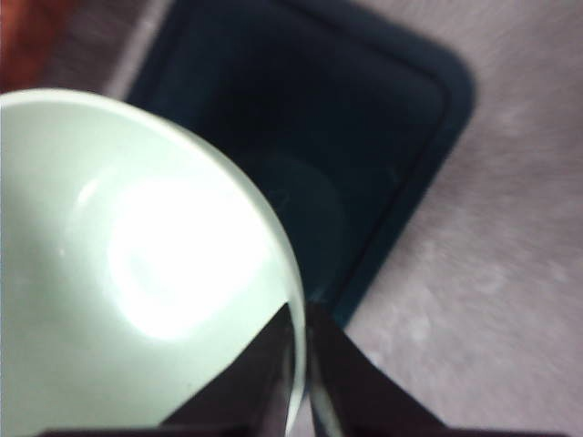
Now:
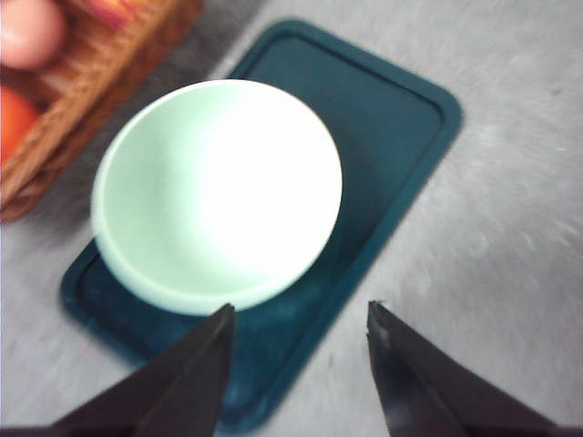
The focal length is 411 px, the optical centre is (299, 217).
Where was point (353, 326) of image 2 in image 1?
hidden
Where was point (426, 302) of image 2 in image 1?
[423, 351]
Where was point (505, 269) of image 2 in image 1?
[524, 307]
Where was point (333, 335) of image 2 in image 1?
hidden
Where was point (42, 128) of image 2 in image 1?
out of view
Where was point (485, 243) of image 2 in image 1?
[499, 275]
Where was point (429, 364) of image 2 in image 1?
on the gripper
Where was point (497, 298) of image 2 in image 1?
[512, 344]
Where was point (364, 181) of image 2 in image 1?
[341, 202]
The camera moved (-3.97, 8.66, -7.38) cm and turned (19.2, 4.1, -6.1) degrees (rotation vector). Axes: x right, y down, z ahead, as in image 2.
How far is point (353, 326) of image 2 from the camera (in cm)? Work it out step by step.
In image 1: hidden, so can't triangulate
Depth by eye ≈ 25.1 cm
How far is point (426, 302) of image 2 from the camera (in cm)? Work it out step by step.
In image 1: (423, 351)
Lens distortion: small
With the camera's turn undone = (423, 351) rotated by (-19.2, -4.1, 6.1) degrees = (387, 539)
Disparity in y = 539 - 302 = 237 px
Pixels from centre = 539 - 217 = 322 px
Depth = (focal length * move down - pixels from centre * move ahead) / disparity = (411 * 8.66 - 322 * (-7.38)) / 237 = (3559.26 - (-2376.36)) / 237 = 5935.62 / 237 = 25.0 cm
